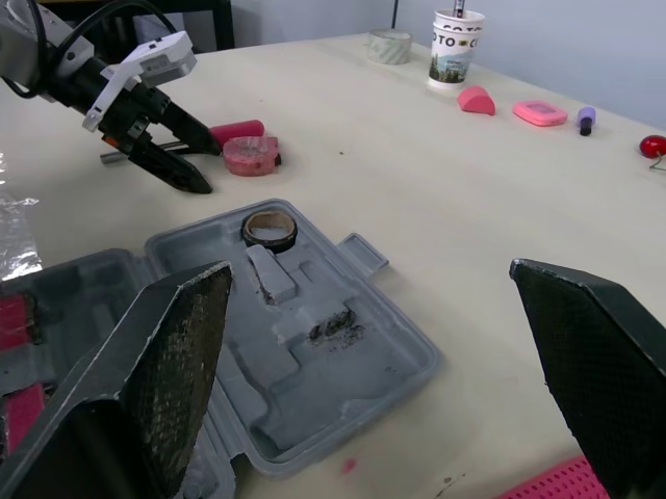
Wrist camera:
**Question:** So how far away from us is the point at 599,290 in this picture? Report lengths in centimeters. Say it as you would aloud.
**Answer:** Seven centimetres.

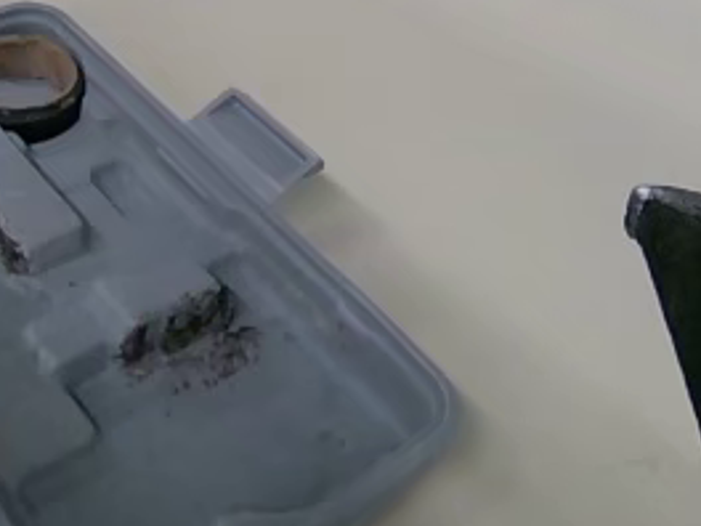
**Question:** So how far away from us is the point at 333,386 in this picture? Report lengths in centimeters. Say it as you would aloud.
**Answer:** Twenty-five centimetres.

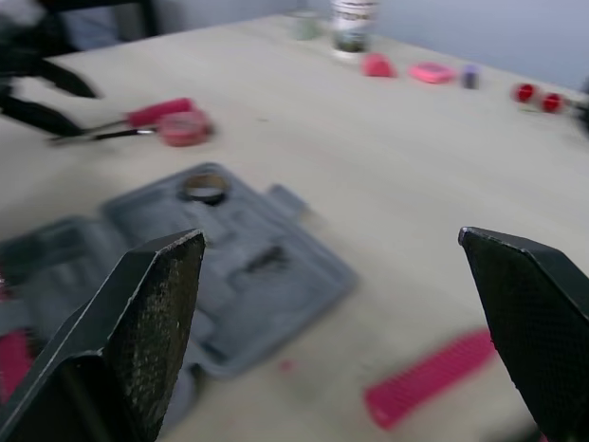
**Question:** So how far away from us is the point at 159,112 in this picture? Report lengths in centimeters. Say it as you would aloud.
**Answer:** Forty-five centimetres.

